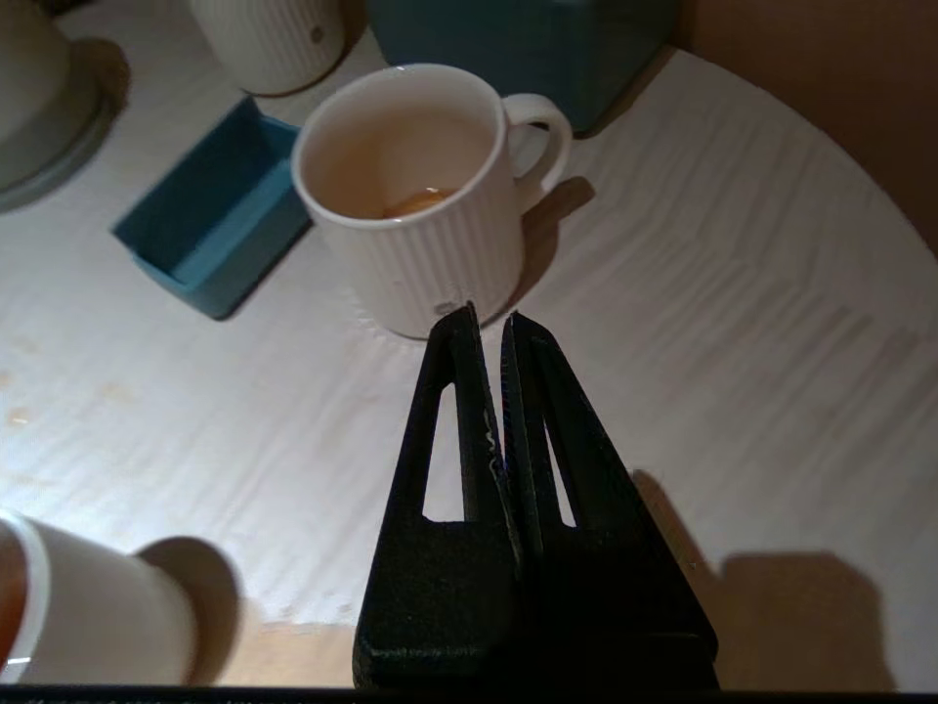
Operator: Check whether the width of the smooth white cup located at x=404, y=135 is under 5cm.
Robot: no
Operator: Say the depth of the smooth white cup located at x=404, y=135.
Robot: 30.7cm
